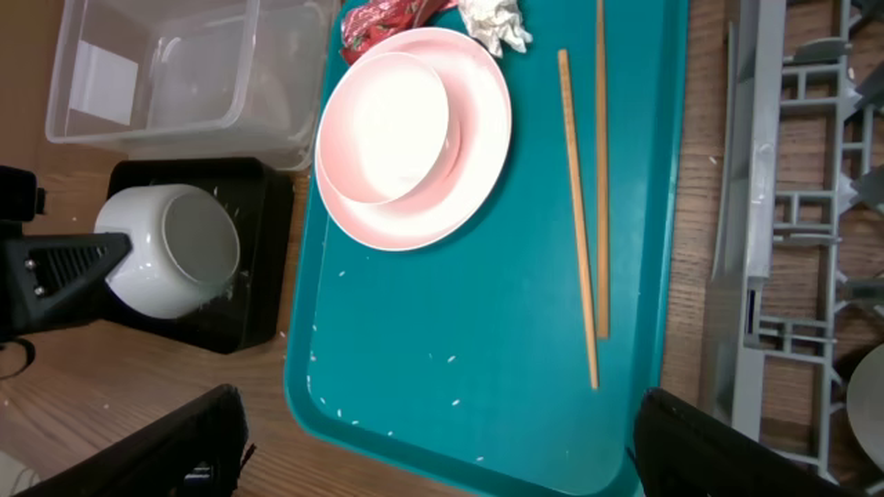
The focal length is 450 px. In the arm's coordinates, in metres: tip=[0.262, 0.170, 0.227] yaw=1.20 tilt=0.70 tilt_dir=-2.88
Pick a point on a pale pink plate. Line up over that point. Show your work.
Pale pink plate: pixel (404, 225)
Where the gripper would land: (590, 335)
Offset right in the image ≈ -0.144 m
Offset up in the image ≈ 0.083 m
Image right, in the arm's axes = (cos(yaw), sin(yaw)) = (cos(1.20), sin(1.20)) = (0.362, 0.932)
Image up, in the arm's axes = (-sin(yaw), cos(yaw)) = (-0.932, 0.362)
Move = offset right · image right + offset up · image up = -0.144 · (0.362, 0.932) + 0.083 · (-0.932, 0.362) = (-0.129, -0.104) m
Goal = tip + move = (0.262, 0.170) + (-0.129, -0.104) = (0.133, 0.066) m
Length of the move = √((-0.129)² + (-0.104)²) = 0.166 m
Lined up to begin with (within 0.02 m)? 0.166 ≥ 0.02, so no
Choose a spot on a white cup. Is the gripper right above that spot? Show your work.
White cup: pixel (176, 271)
Where the gripper would land: (590, 335)
Offset right in the image ≈ -0.289 m
Offset up in the image ≈ 0.042 m
Image right, in the arm's axes = (cos(yaw), sin(yaw)) = (cos(1.20), sin(1.20)) = (0.362, 0.932)
Image up, in the arm's axes = (-sin(yaw), cos(yaw)) = (-0.932, 0.362)
Move = offset right · image right + offset up · image up = -0.289 · (0.362, 0.932) + 0.042 · (-0.932, 0.362) = (-0.144, -0.254) m
Goal = tip + move = (0.262, 0.170) + (-0.144, -0.254) = (0.118, -0.084) m
Length of the move = √((-0.144)² + (-0.254)²) = 0.292 m
Lined up (within 0.02 m)? 0.292 ≥ 0.02, so no
